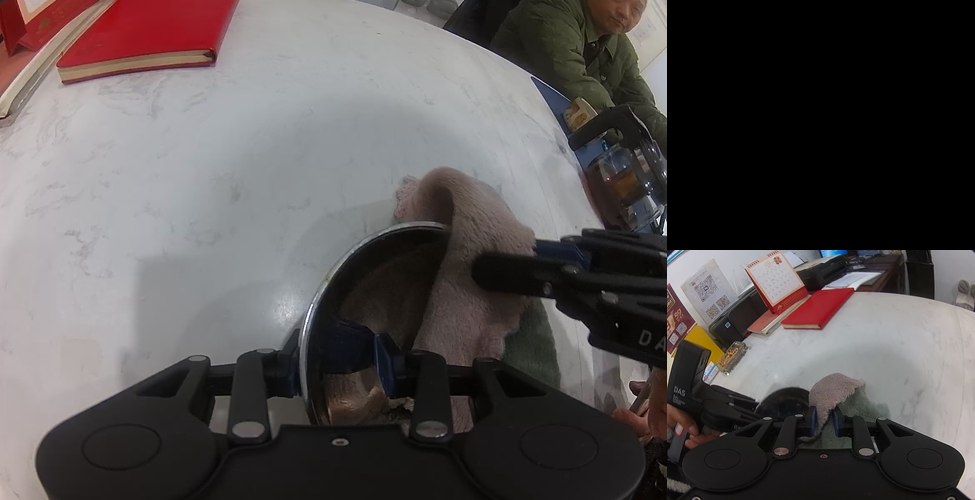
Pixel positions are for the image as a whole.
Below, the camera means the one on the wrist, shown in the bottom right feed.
**Question:** Estimate the true distance between point <925, 394> and the dark bowl at <782, 398>.
(A) 21.3 centimeters
(B) 43.7 centimeters
(C) 10.4 centimeters
(D) 89.5 centimeters
**Answer:** (A)

**Question:** Estimate the true distance between the pink cloth at <832, 388> and the desk calendar at <776, 282>.
(A) 14.5 centimeters
(B) 52.5 centimeters
(C) 99.8 centimeters
(D) 27.6 centimeters
**Answer:** (B)

**Question:** Estimate the true distance between point <862, 486> and point <884, 404>.
(A) 29.6 centimeters
(B) 18.7 centimeters
**Answer:** (B)

**Question:** Estimate the true distance between point <800, 457> and point <871, 343>.
(A) 13.2 centimeters
(B) 28.3 centimeters
**Answer:** (B)

**Question:** Estimate the true distance between point <829, 321> and point <725, 376>.
(A) 24.6 centimeters
(B) 43.9 centimeters
**Answer:** (B)

**Question:** What's the range from the camera to the pink cloth at <832, 388>?
(A) 21.2 centimeters
(B) 14.1 centimeters
**Answer:** (B)

**Question:** what depth is the desk calendar at <776, 282> at
(A) 416.6 centimeters
(B) 94.9 centimeters
(C) 45.3 centimeters
(D) 198.8 centimeters
**Answer:** (C)

